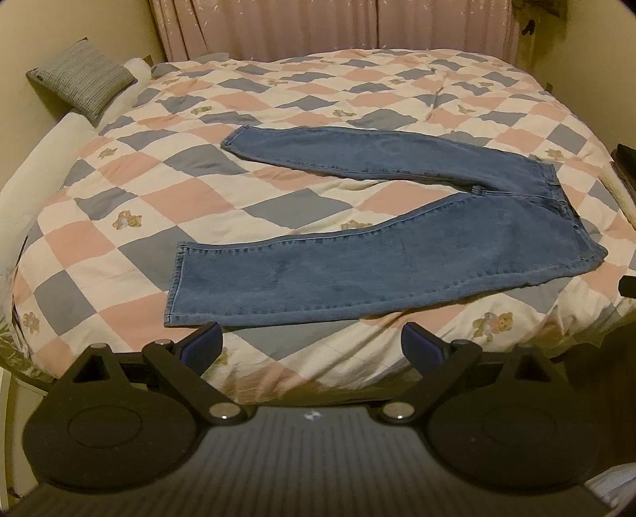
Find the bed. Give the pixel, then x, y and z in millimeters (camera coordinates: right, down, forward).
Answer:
[119, 191], at (-477, -155, 613)

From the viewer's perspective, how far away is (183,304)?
47.5 cm

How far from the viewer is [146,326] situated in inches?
17.79

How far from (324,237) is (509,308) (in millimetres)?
361

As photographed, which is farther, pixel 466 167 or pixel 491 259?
pixel 466 167

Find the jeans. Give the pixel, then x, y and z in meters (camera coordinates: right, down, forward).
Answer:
(397, 262), at (0.151, 0.015, 0.510)

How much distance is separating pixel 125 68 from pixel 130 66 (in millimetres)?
216

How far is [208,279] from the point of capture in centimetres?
51.0

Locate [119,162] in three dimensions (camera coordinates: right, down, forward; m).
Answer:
(-0.539, -0.256, 0.678)

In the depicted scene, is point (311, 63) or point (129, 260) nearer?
point (129, 260)

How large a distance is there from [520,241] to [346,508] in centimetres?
61.3

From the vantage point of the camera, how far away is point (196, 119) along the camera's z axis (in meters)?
0.836

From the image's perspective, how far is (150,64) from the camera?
1452 mm

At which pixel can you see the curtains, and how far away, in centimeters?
(318, 24), 153.2 centimeters

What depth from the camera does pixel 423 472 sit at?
4.0cm

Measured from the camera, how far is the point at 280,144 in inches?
29.78

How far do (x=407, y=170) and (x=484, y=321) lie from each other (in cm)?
38.5

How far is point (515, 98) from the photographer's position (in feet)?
2.761

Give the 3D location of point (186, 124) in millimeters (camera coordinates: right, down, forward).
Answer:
(-389, -400, 801)

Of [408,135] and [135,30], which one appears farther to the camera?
[135,30]
